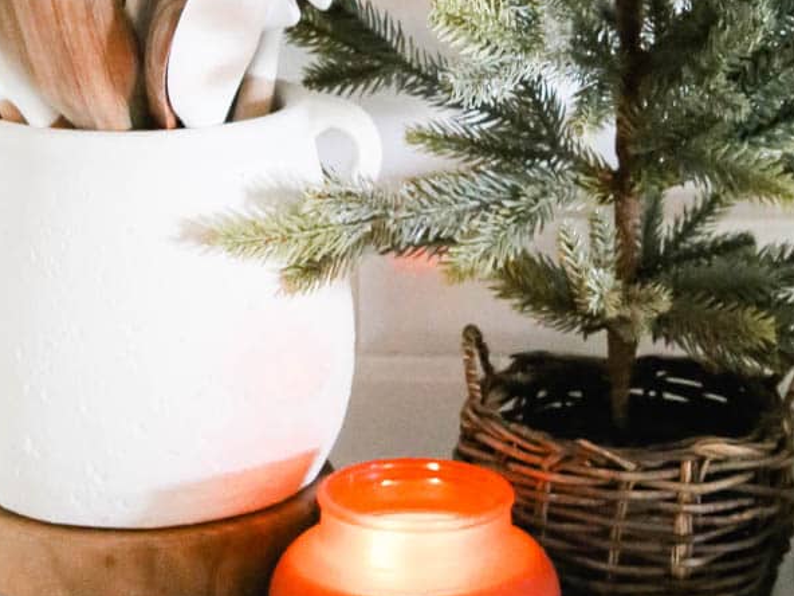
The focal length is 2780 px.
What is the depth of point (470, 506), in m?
1.205
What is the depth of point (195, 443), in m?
1.223
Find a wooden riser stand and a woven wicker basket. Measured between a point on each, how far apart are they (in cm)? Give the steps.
Wooden riser stand: pixel (121, 568), depth ≈ 122.7 cm
Woven wicker basket: pixel (641, 505), depth ≈ 124.5 cm
Gap in the image plane ≈ 23.2 cm
Depth gap = 124.5 − 122.7 = 1.8 cm
Straight-line distance = √(gap in the image plane² + depth gap²) = √(23.2² + 1.8²) = 23.3 cm
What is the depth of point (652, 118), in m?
1.246
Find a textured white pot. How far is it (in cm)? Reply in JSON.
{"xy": [129, 316], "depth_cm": 120.9}
